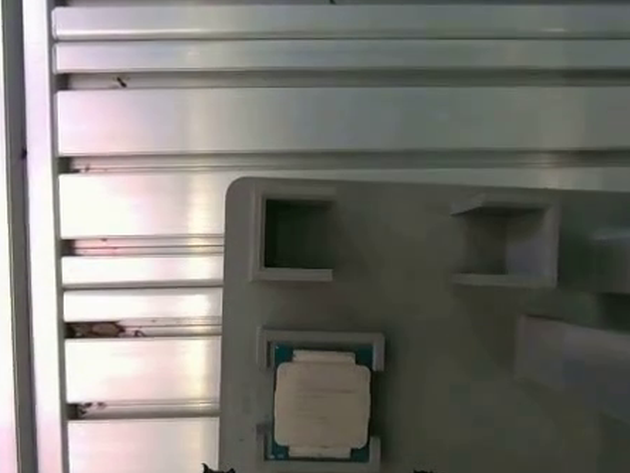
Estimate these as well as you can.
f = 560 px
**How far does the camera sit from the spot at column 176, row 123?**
It's roughly 27.1 cm from the lens.

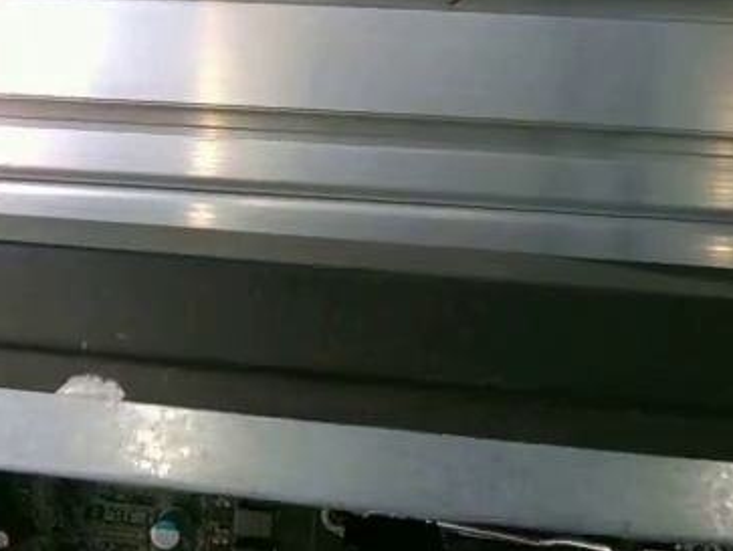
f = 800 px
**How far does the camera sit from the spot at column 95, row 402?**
It's roughly 6.3 cm from the lens.

